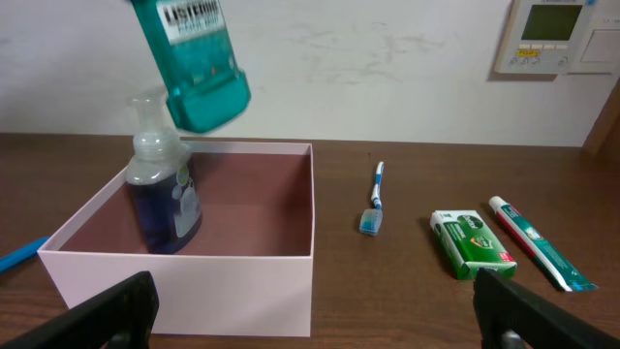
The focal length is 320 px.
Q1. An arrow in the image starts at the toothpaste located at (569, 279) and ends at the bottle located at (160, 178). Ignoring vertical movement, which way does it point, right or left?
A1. left

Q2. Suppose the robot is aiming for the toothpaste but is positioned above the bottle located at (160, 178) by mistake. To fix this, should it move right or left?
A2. right

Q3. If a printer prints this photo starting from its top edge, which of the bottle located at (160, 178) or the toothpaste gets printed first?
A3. the bottle

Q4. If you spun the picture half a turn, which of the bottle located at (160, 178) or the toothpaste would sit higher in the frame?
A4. the toothpaste

